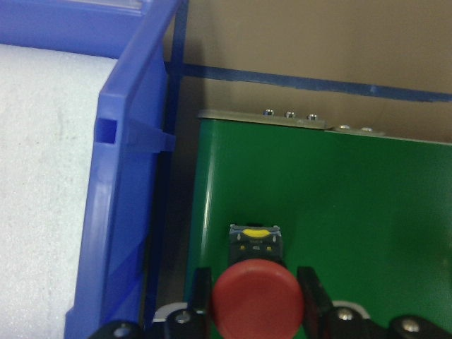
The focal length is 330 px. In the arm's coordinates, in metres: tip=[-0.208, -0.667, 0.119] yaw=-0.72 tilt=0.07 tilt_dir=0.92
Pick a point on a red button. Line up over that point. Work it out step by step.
Red button: at (256, 294)
Where the gripper would land: (253, 287)
Offset right in the picture ≈ 0.000 m
Offset up in the picture ≈ 0.004 m
Picture right, in the arm's axes = (cos(yaw), sin(yaw)) = (cos(-0.72), sin(-0.72)) = (0.752, -0.659)
Picture up, in the arm's axes = (-sin(yaw), cos(yaw)) = (0.659, 0.752)
Move = offset right * picture right + offset up * picture up = 0.000 * (0.752, -0.659) + 0.004 * (0.659, 0.752) = (0.003, 0.003) m
Target = tip + move = (-0.208, -0.667) + (0.003, 0.003) = (-0.205, -0.664) m
Length of the move = sqrt(0.003^2 + 0.003^2) = 0.004 m
Lined up to begin with (within 0.02 m)? 0.004 < 0.02, so yes
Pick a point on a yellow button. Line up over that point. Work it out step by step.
Yellow button: at (255, 233)
Where the gripper would land: (253, 287)
Offset right in the picture ≈ 0.003 m
Offset up in the picture ≈ 0.021 m
Picture right, in the arm's axes = (cos(yaw), sin(yaw)) = (cos(-0.72), sin(-0.72)) = (0.752, -0.659)
Picture up, in the arm's axes = (-sin(yaw), cos(yaw)) = (0.659, 0.752)
Move = offset right * picture right + offset up * picture up = 0.003 * (0.752, -0.659) + 0.021 * (0.659, 0.752) = (0.016, 0.014) m
Target = tip + move = (-0.208, -0.667) + (0.016, 0.014) = (-0.192, -0.653) m
Length of the move = sqrt(0.016^2 + 0.014^2) = 0.021 m
Lined up to begin with (within 0.02 m)? 0.021 >= 0.02, so no
